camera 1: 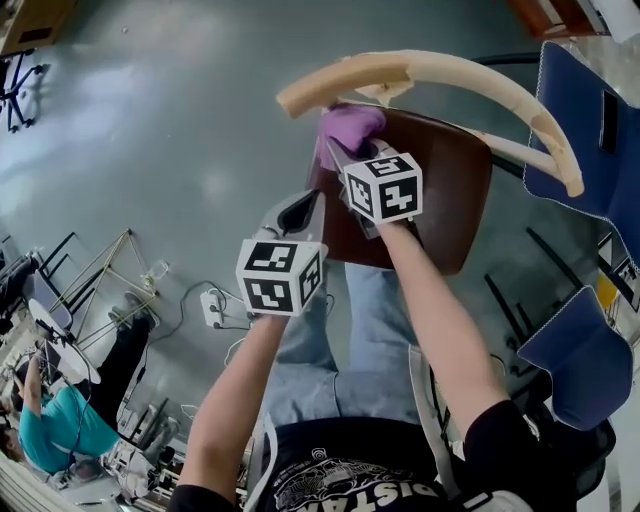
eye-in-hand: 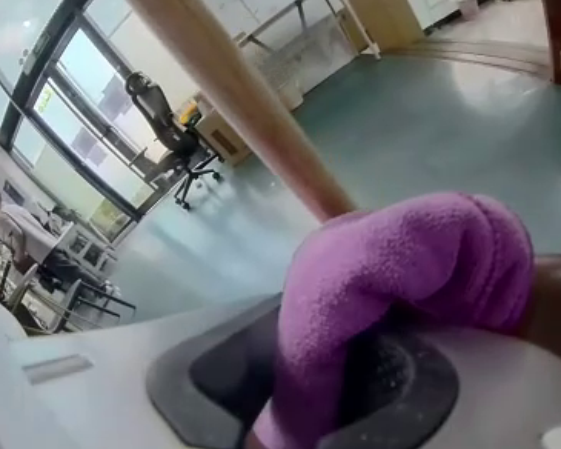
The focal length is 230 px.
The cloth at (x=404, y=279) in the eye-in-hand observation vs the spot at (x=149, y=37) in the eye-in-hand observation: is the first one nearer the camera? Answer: yes
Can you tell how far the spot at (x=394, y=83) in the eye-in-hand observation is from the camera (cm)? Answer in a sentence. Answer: The estimated depth of the spot at (x=394, y=83) in the eye-in-hand observation from the camera is 106.7 centimeters.
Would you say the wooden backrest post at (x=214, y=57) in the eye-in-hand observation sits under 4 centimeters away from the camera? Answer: no
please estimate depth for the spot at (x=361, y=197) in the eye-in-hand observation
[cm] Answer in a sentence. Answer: Measured from the camera, the spot at (x=361, y=197) in the eye-in-hand observation is 75.2 centimeters away.
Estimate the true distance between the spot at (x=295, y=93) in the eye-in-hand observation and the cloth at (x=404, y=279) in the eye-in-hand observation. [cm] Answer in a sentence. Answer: The straight-line distance between the spot at (x=295, y=93) in the eye-in-hand observation and the cloth at (x=404, y=279) in the eye-in-hand observation is 215.0 centimeters.
